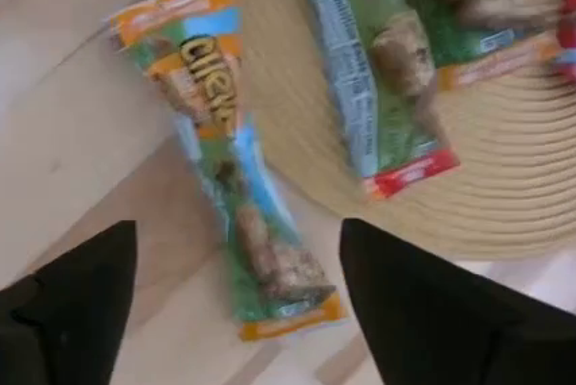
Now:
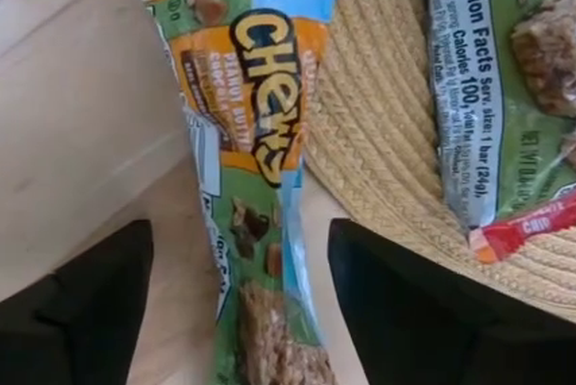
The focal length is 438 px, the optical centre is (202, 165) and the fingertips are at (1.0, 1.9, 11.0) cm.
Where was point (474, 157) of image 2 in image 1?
[363, 129]
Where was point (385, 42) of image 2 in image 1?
[294, 56]
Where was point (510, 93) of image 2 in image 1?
[379, 84]
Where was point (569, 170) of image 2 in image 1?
[422, 133]
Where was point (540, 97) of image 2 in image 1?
[395, 85]
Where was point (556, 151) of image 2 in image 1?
[409, 120]
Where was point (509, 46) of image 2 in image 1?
[372, 53]
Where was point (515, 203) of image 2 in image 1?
[390, 158]
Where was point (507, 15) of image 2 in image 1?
[367, 34]
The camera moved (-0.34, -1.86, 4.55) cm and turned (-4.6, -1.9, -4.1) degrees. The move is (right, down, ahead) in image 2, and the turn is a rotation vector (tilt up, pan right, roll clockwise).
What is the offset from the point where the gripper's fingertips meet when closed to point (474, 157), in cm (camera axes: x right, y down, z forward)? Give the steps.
In image 1: (363, 129)
Lens distortion: small
Without the rotation = (363, 129) rotated by (4.6, 1.9, 4.1) degrees = (385, 105)
Shift in x = 385 - 474 = -89 px
Pixels from centre = 385 - 202 = 183 px
Depth = (focal length * move right - pixels from centre * move ahead) / shift = (438 * (-0.34) - 183 * 4.55) / (-89) = (-148.92 - 832.65) / (-89) = -981.57 / (-89) = 11.0 cm
Right of the camera = (x - centre x) * depth / focal length = (474 - 202) * 11.0 / 438 = 6.8 cm
Down from the camera = (y - centre y) * depth / focal length = (157 - 165) * 11.0 / 438 = -0.2 cm
From the fingertips = (right, down, depth) - fingertips = (6.8, -0.2, 11.0) - (1.0, 1.9, 11.0) = (5.8, -2.1, 0.0) cm
If I closed now, would that point be between the fingertips? no
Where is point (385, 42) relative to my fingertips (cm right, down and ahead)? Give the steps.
In image 1: (294, 56)
Lens distortion: small
Without the rotation = (294, 56) rotated by (4.6, 1.9, 4.1) degrees = (321, 24)
Shift in x = 321 - 385 = -64 px
Pixels from centre = 321 - 202 = 119 px
Depth = (focal length * move right - pixels from centre * move ahead) / shift = (438 * (-0.34) - 119 * 4.55) / (-64) = (-148.92 - 541.45) / (-64) = -690.37 / (-64) = 10.8 cm
Right of the camera = (x - centre x) * depth / focal length = (385 - 202) * 10.8 / 438 = 4.5 cm
Down from the camera = (y - centre y) * depth / focal length = (42 - 165) * 10.8 / 438 = -3.0 cm
From the fingertips = (right, down, depth) - fingertips = (4.5, -3.0, 10.8) - (1.0, 1.9, 11.0) = (3.5, -4.9, -0.2) cm
If I closed now, would that point be between the fingertips? no
